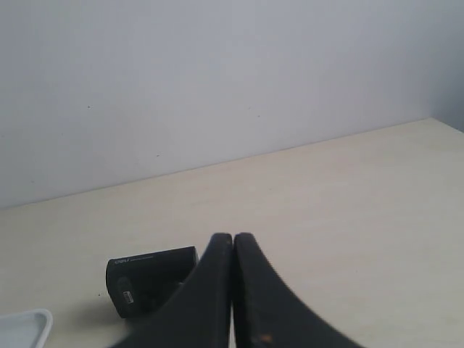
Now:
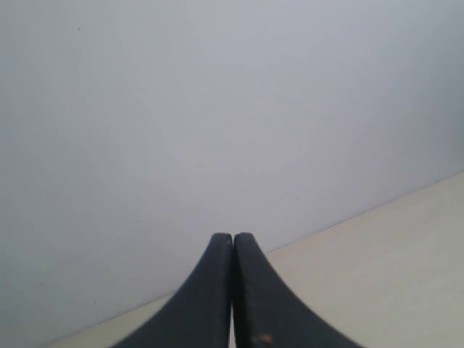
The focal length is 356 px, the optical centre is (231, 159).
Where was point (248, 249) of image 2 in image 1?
on the gripper
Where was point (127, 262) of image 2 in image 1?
[68, 146]
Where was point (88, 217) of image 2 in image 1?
[28, 89]
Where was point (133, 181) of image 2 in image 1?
[84, 59]
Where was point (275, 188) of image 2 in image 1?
[238, 99]
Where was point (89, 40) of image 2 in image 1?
out of view
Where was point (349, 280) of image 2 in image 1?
[289, 198]
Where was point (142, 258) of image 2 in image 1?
[85, 145]
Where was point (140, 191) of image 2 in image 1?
[91, 72]
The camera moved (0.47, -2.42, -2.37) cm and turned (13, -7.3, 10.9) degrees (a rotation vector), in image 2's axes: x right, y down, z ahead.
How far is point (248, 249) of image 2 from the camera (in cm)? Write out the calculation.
Same point in image 1: it moves with the camera, so can't triangulate
Depth ~ 10.3 cm
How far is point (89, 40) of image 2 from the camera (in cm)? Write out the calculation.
Same point in image 1: out of view, so can't triangulate
Depth ~ 58.2 cm
